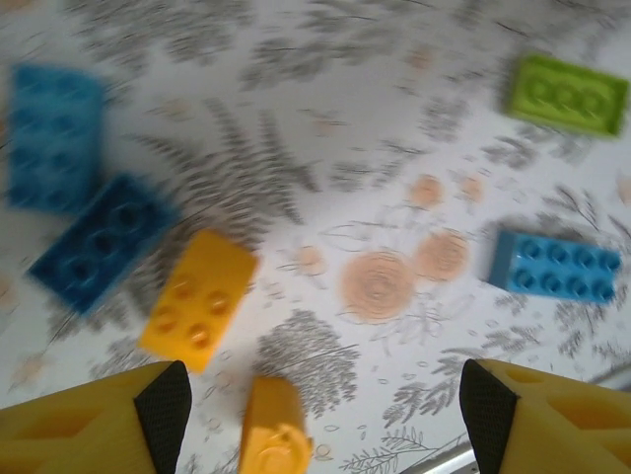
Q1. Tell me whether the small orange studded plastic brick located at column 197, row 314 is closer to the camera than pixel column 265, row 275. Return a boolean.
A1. true

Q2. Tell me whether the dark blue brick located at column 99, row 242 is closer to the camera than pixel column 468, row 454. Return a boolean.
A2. true

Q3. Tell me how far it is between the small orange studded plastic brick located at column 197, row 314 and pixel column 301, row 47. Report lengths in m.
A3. about 0.139 m

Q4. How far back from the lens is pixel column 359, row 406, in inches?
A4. about 8.7 in

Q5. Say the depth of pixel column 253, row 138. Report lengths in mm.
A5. about 196 mm

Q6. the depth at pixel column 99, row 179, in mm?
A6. about 185 mm

